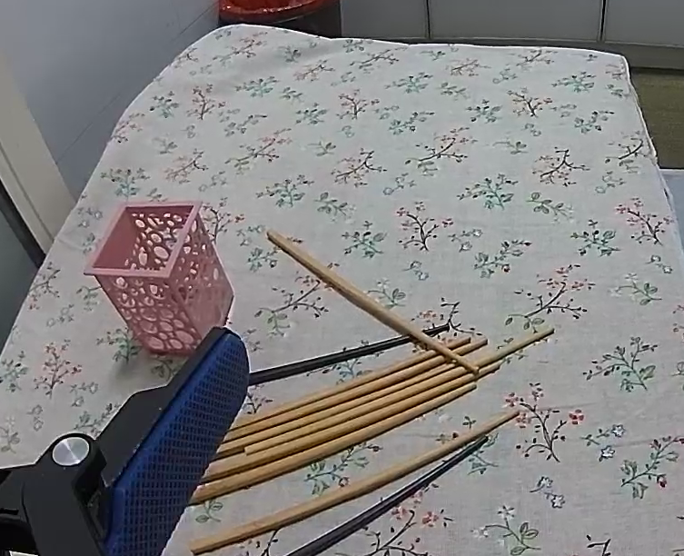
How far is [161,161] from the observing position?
0.622m

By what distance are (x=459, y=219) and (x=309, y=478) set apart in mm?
259

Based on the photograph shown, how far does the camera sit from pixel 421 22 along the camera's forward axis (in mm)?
1169

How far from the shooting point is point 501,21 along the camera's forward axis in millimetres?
1113

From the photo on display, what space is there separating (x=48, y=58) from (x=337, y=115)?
43.0 centimetres

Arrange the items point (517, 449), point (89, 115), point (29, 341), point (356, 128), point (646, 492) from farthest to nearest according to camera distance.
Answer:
point (89, 115)
point (356, 128)
point (29, 341)
point (517, 449)
point (646, 492)

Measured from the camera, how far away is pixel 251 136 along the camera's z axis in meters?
0.623

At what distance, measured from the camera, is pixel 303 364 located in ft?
1.370

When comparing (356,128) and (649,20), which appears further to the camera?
(649,20)

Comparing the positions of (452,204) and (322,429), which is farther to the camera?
(452,204)

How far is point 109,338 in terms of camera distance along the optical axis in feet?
1.539

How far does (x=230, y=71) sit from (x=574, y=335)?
54.9 centimetres

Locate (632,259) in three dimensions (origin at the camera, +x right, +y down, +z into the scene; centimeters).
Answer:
(23.4, -1.0, 41.3)

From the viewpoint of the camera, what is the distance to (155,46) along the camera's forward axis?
0.888m

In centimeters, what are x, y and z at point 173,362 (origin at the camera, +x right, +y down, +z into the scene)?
(-13.9, 7.2, 44.1)

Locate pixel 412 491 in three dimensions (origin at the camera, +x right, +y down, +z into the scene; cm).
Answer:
(3.8, 13.6, 33.6)

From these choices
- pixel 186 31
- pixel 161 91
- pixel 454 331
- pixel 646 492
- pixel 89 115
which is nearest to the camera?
pixel 646 492

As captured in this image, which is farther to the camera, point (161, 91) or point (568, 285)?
point (161, 91)

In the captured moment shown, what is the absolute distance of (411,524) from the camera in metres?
0.322

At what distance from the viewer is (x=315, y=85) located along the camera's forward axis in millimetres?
671

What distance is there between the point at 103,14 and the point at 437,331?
70.0 centimetres

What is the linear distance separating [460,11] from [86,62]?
0.808 meters

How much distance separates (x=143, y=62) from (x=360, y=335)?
2.262ft
